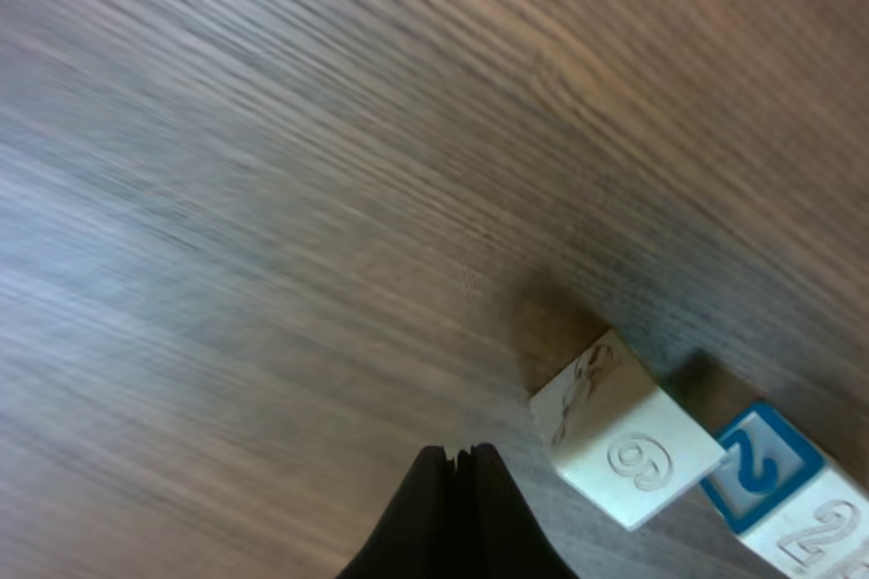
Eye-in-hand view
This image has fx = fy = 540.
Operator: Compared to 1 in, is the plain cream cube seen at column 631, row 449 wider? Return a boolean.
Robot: true
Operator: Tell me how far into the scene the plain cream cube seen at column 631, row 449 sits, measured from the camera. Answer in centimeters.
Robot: 12
